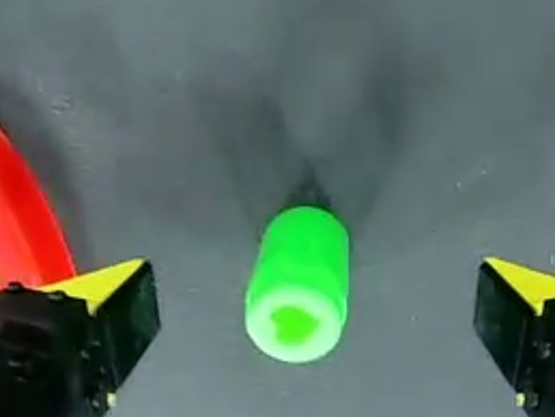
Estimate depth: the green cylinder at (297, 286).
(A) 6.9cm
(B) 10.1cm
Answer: B
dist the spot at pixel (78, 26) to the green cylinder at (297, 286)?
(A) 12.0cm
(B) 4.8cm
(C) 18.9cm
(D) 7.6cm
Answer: A
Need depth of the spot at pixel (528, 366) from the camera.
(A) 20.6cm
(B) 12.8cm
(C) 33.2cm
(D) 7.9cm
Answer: D
